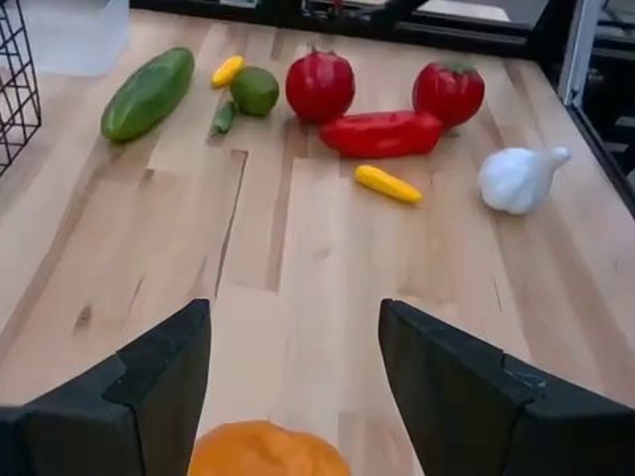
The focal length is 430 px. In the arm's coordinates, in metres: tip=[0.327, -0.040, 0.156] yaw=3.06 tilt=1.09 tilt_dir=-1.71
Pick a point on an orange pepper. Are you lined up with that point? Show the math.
Orange pepper: at (267, 451)
Going straight down, the gripper lands at: (255, 452)
Gap right in the picture ≈ 0.005 m
Gap up in the picture ≈ 0.000 m
Picture right, in the arm's axes = (cos(yaw), sin(yaw)) = (cos(3.06), sin(3.06)) = (-0.997, 0.082)
Picture up, in the arm's axes = (-sin(yaw), cos(yaw)) = (-0.082, -0.997)
Move = gap right · picture right + gap up · picture up = 0.005 · (-0.997, 0.082) + 0.000 · (-0.082, -0.997) = (-0.005, 0.000) m
Goal = tip + move = (0.327, -0.040) + (-0.005, 0.000) = (0.322, -0.040) m
Distance to move = √((-0.005)² + 0.000²) = 0.005 m
Lined up (within 0.02 m)? 0.005 < 0.02, so yes
